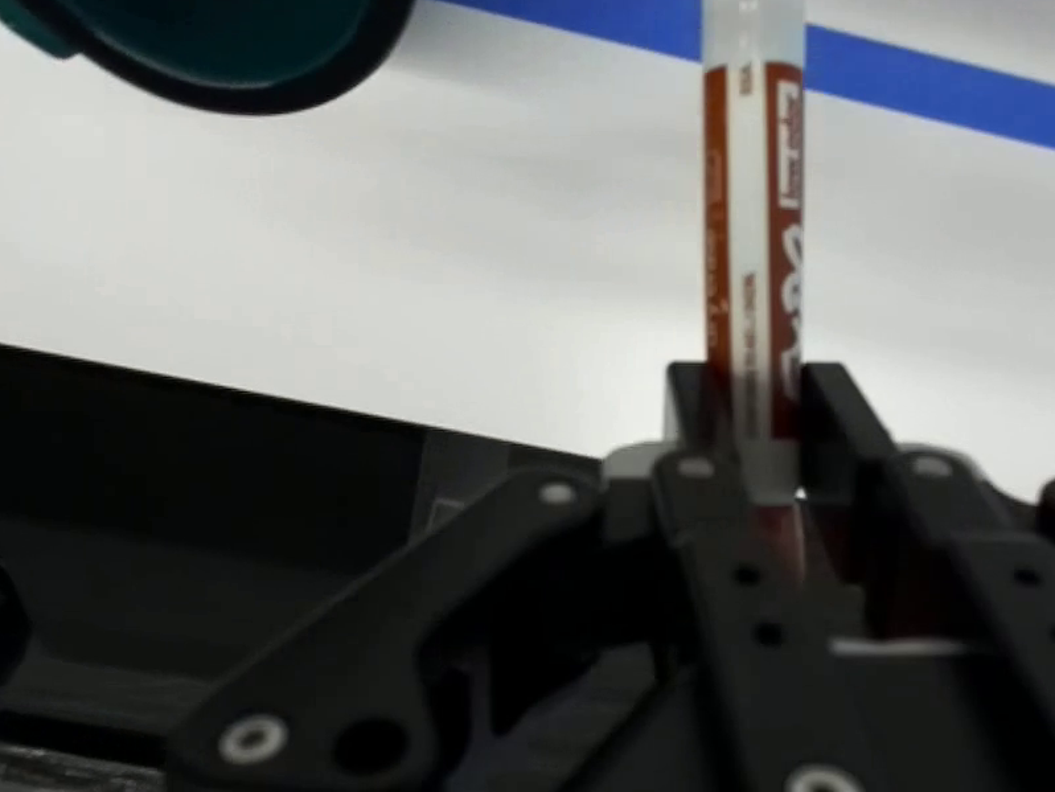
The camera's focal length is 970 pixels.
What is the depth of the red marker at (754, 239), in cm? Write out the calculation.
Real size ≈ 1.6 cm
Edges: (705, 239), (803, 239)
Size in pixels = 803 - 705 = 98 px
Distance = focal length × real size / size in pixels = 970 × 1.6 / 98 = 15.8 cm
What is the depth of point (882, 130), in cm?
34.4
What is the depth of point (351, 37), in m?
0.230
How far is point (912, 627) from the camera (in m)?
0.110
